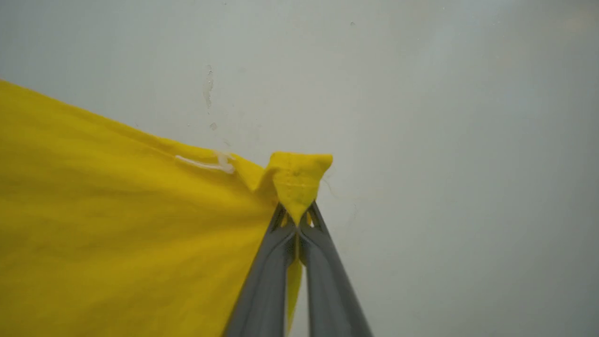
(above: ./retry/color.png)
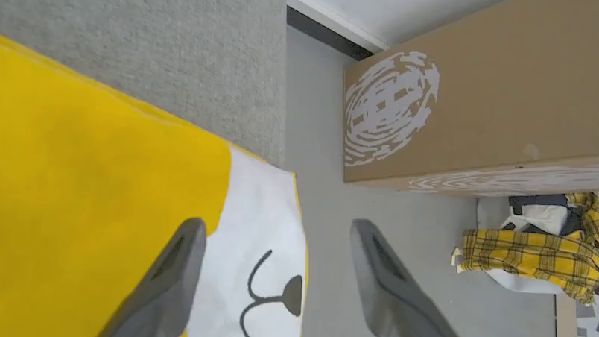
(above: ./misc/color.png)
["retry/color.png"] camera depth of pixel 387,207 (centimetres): 30.8
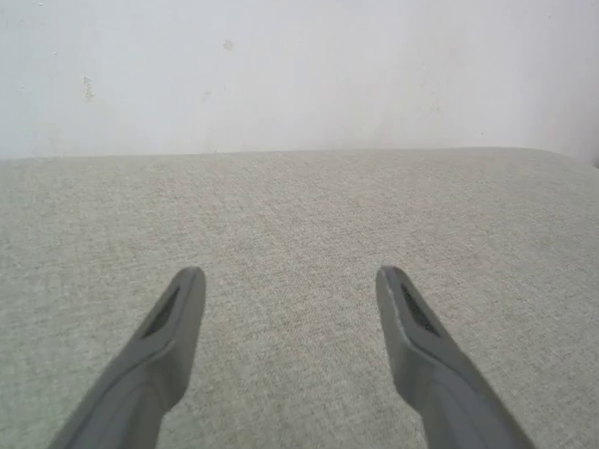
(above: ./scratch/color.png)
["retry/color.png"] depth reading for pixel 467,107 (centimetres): 33.7
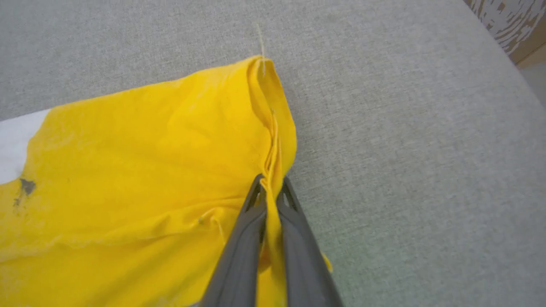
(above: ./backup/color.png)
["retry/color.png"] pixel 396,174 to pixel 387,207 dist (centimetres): 4.6
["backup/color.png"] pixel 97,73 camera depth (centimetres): 14.5
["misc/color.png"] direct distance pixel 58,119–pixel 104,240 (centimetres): 4.2
